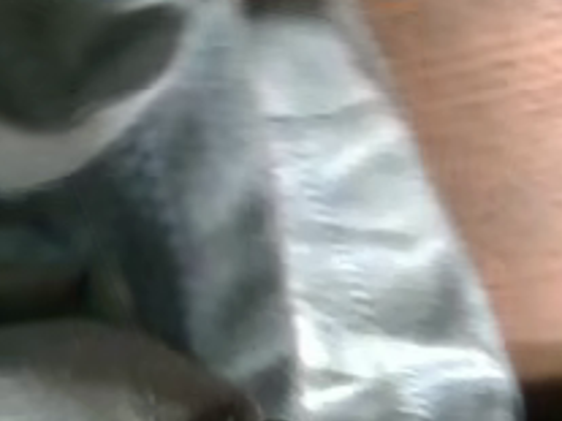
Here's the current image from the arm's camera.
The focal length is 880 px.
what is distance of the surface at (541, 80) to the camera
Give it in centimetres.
~11.8 cm
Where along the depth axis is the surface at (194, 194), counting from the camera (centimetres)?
~12.5 cm
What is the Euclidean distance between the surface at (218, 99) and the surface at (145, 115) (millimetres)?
~10 mm
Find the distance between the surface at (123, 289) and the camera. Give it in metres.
~0.138 m
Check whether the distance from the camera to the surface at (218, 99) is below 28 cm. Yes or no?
yes
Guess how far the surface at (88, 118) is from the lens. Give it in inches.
~4.5 in
